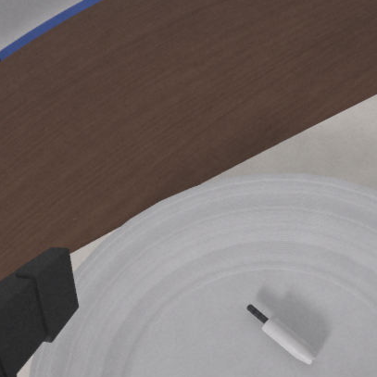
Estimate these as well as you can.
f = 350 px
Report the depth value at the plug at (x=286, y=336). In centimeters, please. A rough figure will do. 15 cm.
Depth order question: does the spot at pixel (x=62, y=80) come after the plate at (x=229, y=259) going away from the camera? Yes
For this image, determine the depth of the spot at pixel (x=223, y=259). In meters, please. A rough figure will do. 0.20 m.
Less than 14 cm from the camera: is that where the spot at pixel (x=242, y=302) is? No
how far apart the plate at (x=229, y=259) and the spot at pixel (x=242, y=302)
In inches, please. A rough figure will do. Roughly 1 in.
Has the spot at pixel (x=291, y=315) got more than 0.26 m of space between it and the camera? No
